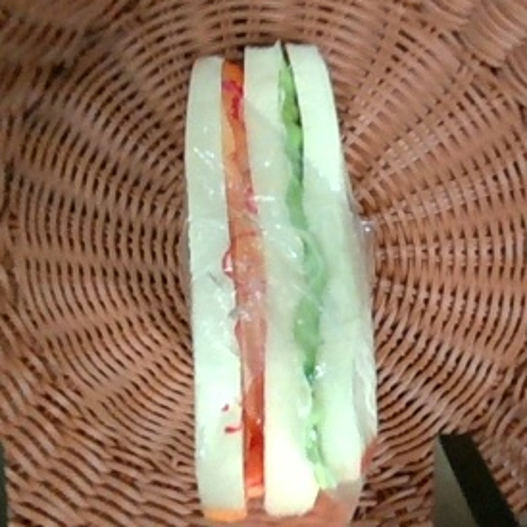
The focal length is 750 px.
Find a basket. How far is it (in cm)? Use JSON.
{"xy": [514, 114], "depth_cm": 27.7}
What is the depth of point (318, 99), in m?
0.249
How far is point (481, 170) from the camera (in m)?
0.279
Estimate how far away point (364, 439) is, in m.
0.230
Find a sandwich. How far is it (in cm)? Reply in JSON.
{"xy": [277, 287], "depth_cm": 23.2}
